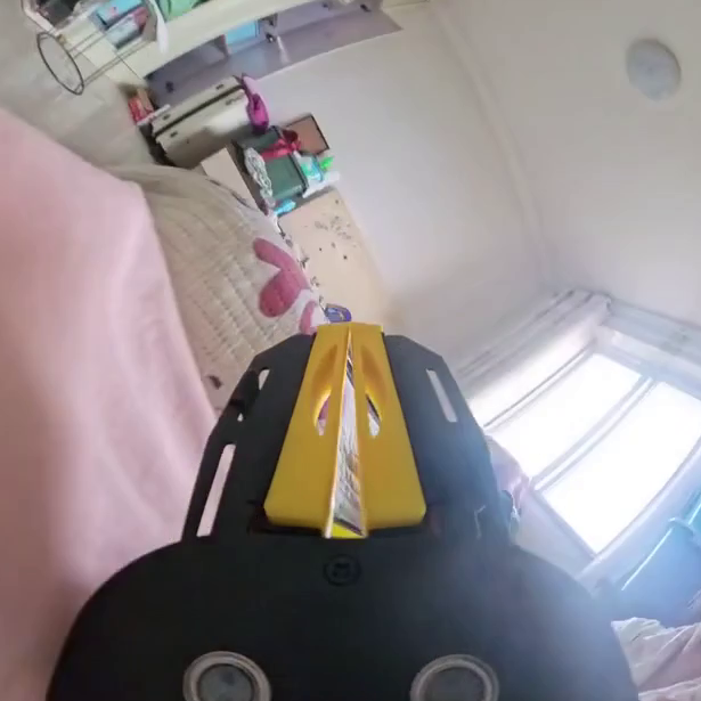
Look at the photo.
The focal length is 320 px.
- How far off is pixel (606, 373) from whoever took this picture?
Options: 4.36 m | 1.74 m | 2.76 m
- 2.76 m
- How far off is pixel (369, 293) from whoever took this picture?
Options: 3.42 m | 5.03 m
- 3.42 m
- How far off is pixel (179, 130) from whoever took this picture?
Options: 1.95 m | 0.89 m
- 1.95 m
- How far off is pixel (508, 144) from whoever took this picture?
Options: 1.59 m | 3.04 m | 0.83 m | 5.83 m
- 3.04 m
- How far off is pixel (433, 192) from whoever took this picture?
Options: 3.16 m | 1.53 m
- 3.16 m
- How far off is pixel (445, 49) from whoever took this picture?
Options: 4.06 m | 2.53 m
- 2.53 m
